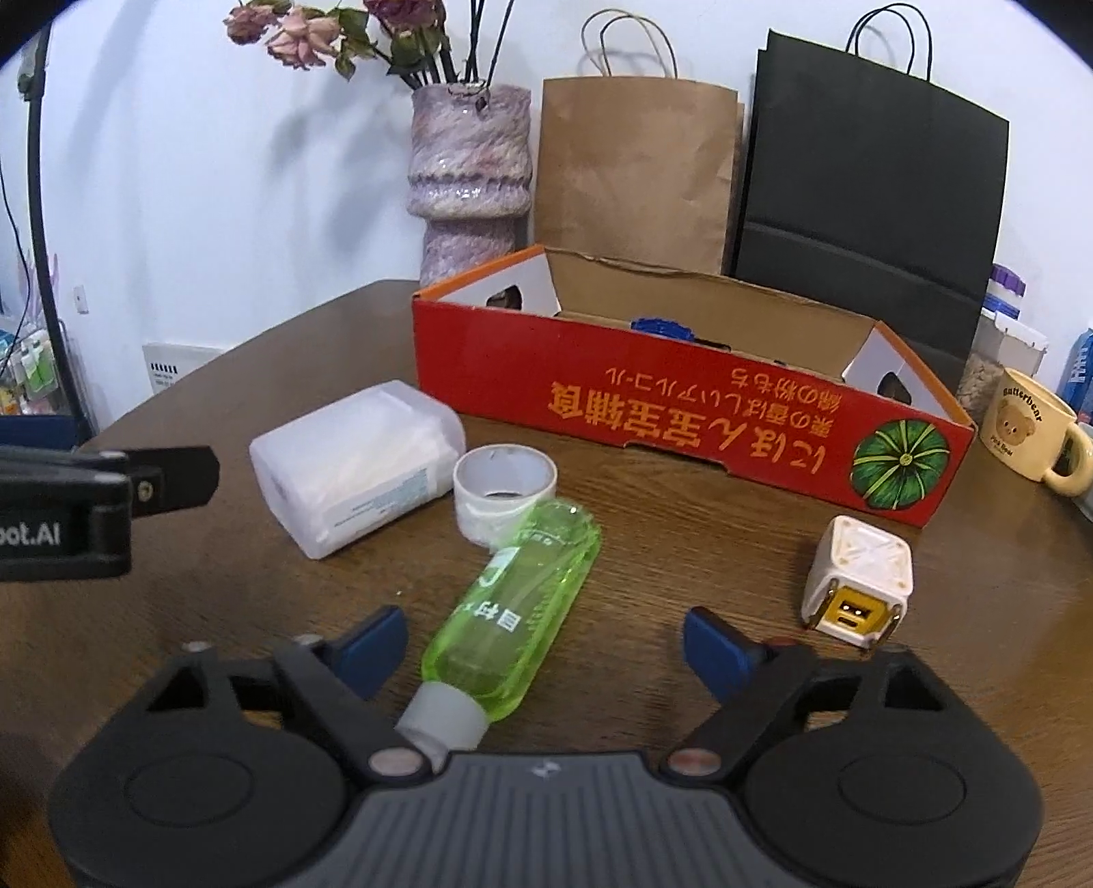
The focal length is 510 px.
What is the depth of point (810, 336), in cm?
40.6
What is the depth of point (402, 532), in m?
0.217
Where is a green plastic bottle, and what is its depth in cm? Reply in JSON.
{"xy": [518, 602], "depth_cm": 15.4}
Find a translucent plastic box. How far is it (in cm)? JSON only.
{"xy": [356, 470], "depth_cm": 19.3}
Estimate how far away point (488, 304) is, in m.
0.357
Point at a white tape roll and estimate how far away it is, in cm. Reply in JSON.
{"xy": [477, 513], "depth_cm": 20.4}
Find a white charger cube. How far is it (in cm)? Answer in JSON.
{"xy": [861, 567], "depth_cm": 16.8}
